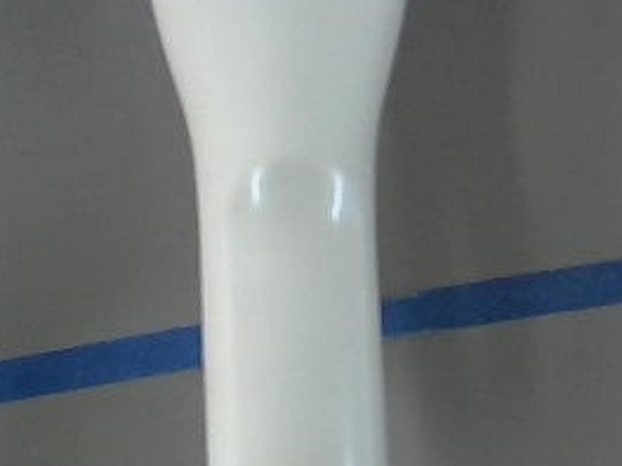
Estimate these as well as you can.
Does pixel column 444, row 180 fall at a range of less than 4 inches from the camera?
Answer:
No
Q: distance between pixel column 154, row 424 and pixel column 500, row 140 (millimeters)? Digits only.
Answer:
99
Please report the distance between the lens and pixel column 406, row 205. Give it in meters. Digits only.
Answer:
0.244
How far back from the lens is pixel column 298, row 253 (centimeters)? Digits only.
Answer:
14.1
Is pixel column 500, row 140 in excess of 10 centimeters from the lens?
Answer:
Yes
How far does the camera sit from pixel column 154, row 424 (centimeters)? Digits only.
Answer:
24.6
